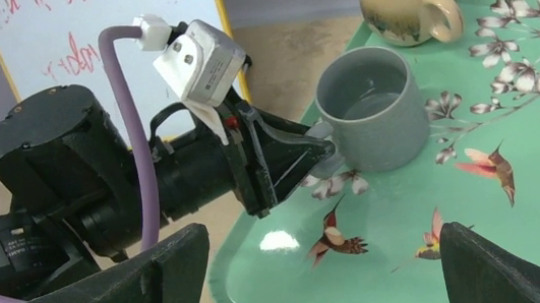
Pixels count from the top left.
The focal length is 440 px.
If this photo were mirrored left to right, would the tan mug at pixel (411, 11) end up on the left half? Yes
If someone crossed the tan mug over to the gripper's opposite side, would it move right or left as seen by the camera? Left
